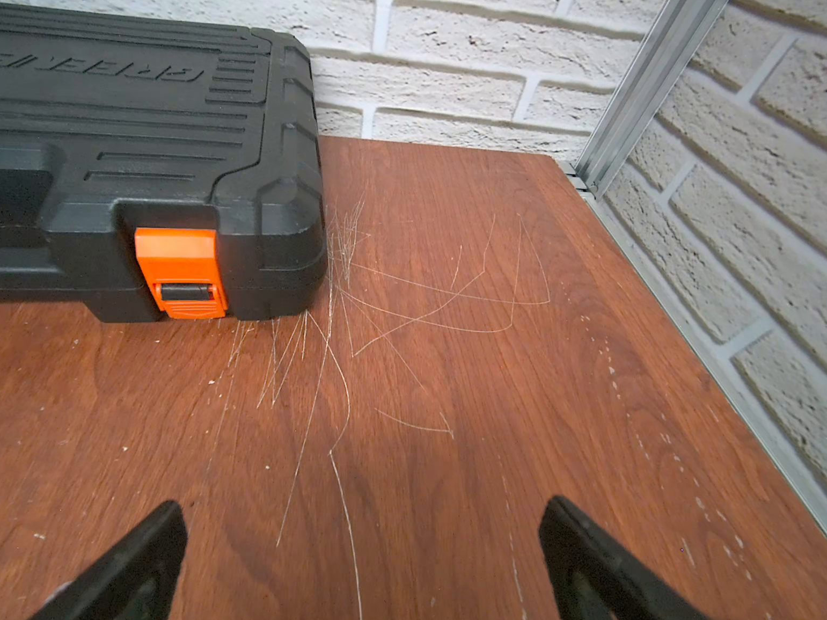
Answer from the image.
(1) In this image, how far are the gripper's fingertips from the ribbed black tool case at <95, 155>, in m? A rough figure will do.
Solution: Around 0.19 m, I'd say.
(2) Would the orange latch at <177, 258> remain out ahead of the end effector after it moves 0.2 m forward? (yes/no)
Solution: No.
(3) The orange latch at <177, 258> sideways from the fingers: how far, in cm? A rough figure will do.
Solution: It comes to 9 cm to the left.
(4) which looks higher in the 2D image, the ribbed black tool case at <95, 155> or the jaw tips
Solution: The ribbed black tool case at <95, 155> is higher in the 2D image.
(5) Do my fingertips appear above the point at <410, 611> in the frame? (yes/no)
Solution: Yes.
